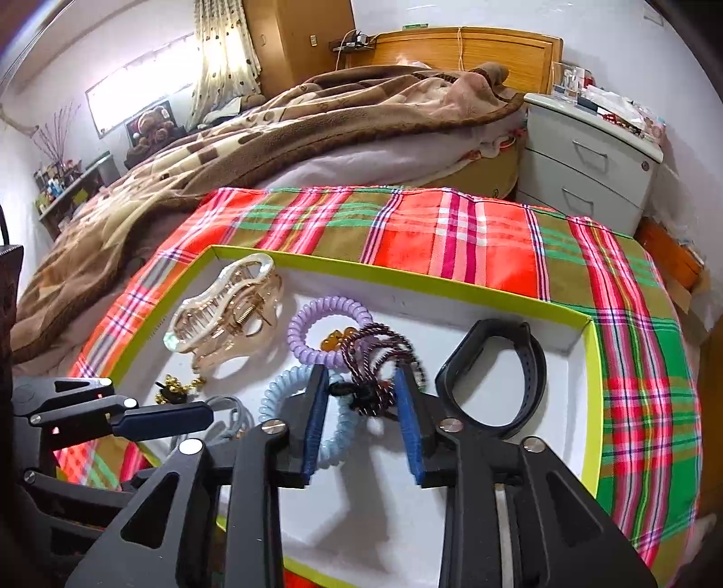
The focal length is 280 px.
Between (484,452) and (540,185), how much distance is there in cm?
82.3

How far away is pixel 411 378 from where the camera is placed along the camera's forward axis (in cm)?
10.9

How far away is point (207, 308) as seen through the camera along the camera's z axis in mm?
157

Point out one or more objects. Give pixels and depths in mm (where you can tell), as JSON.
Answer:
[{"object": "blue coil tie", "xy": [279, 388]}, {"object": "grey nightstand", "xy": [596, 158]}, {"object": "dark bead bracelet", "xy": [375, 352]}, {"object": "brown blanket", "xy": [316, 117], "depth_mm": 465}, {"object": "plaid cloth", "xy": [474, 234], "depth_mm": 206}]

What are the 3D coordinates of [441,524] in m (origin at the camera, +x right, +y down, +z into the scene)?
(0.037, 0.101, 0.093)

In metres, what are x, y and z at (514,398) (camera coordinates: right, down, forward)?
(0.083, 0.051, 0.126)

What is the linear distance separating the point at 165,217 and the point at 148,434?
16.73 inches

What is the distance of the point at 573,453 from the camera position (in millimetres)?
91

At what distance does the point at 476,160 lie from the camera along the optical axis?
0.589 meters

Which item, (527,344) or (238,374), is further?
(238,374)

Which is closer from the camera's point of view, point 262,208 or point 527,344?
point 527,344

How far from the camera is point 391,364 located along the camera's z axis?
0.148m

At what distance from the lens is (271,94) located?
1.714 m

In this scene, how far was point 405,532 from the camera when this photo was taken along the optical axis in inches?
3.67

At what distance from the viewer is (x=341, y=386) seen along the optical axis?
0.134 m

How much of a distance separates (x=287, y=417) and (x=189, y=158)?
3.006 feet

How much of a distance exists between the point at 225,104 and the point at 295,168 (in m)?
2.211

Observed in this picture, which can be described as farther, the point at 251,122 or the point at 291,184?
the point at 251,122
